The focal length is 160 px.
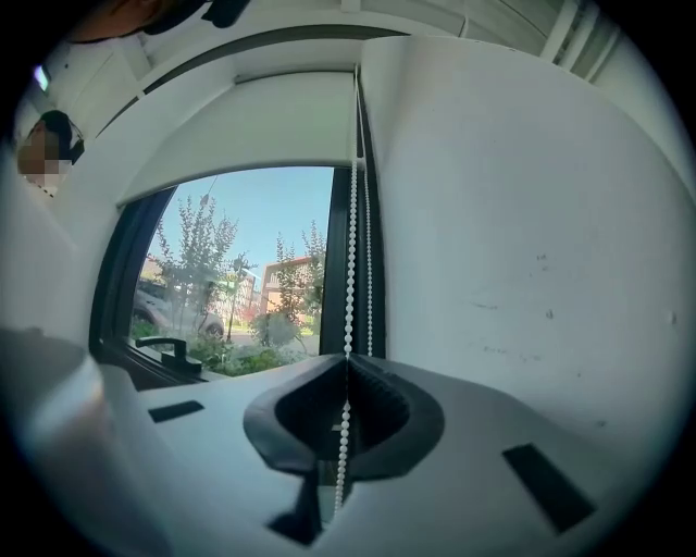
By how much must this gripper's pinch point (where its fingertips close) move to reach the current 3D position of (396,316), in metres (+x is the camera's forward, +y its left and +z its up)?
(0.071, -0.060, 0.008)

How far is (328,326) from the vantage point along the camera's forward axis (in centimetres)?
23.2

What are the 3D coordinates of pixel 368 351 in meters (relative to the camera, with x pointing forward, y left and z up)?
(0.191, -0.024, -0.094)

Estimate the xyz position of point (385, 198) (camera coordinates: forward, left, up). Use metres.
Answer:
(0.226, -0.054, 0.114)

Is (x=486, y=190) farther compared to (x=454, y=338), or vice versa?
(x=454, y=338)

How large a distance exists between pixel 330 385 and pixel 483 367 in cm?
8.0

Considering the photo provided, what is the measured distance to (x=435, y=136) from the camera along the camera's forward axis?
8.9 centimetres

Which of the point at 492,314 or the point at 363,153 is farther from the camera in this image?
the point at 363,153

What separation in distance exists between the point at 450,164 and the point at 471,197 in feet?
0.10

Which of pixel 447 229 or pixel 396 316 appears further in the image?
pixel 396 316

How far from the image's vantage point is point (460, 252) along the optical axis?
3.11 inches

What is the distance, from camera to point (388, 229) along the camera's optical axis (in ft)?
0.70

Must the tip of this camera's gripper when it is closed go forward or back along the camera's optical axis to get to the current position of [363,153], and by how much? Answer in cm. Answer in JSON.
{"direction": "forward", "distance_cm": 18.6}

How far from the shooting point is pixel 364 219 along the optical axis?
0.805 feet

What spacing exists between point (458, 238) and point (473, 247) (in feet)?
0.04

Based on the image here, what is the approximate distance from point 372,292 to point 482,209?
0.16 metres

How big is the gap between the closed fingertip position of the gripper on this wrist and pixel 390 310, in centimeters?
10.7

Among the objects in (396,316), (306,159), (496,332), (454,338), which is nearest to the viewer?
(496,332)

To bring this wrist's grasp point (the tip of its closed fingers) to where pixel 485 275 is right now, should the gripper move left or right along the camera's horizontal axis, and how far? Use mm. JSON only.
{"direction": "right", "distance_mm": 68}

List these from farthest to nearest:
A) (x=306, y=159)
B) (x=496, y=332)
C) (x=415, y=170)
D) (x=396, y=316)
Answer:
1. (x=306, y=159)
2. (x=396, y=316)
3. (x=415, y=170)
4. (x=496, y=332)

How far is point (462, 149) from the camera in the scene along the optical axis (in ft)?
0.22

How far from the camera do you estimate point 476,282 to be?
66 millimetres

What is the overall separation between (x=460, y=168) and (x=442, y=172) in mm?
20

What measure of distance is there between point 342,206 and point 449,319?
10.65 inches

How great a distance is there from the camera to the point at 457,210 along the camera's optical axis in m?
0.08

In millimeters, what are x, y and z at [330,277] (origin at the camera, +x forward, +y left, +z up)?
(255, 29, -3)

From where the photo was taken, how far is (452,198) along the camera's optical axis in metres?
0.08
